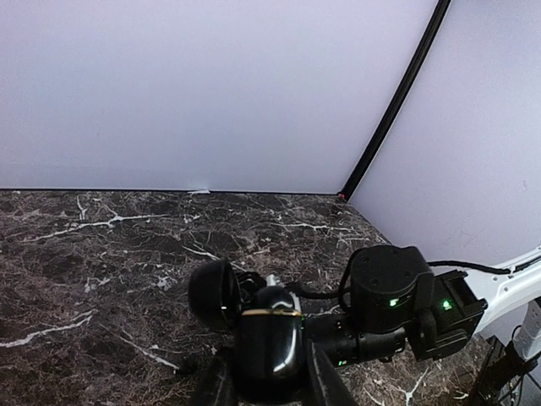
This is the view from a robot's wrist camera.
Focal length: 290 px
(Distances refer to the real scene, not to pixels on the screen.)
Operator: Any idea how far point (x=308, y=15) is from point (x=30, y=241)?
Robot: 700 millimetres
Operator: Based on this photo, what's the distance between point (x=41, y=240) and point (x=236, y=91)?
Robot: 476 millimetres
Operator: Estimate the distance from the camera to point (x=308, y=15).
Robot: 551 millimetres
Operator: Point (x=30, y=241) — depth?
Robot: 350 millimetres
